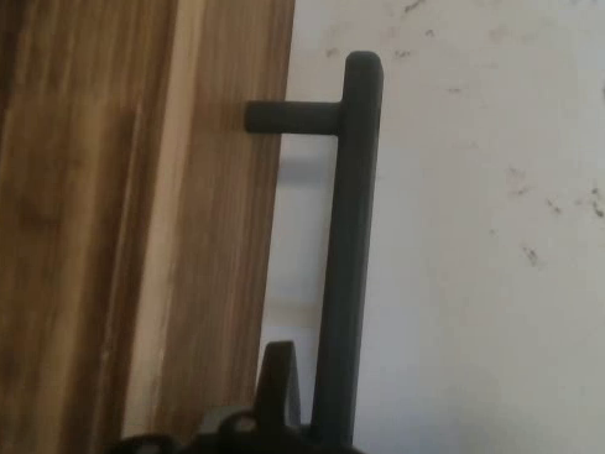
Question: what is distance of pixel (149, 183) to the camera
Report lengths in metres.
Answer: 0.244

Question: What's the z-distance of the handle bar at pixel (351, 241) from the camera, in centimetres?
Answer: 29.9

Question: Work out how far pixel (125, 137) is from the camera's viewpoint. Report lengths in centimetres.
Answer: 24.3

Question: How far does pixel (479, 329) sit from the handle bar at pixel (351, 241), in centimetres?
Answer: 8.2

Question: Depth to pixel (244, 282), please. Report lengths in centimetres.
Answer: 32.8

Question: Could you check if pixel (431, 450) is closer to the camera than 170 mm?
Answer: no

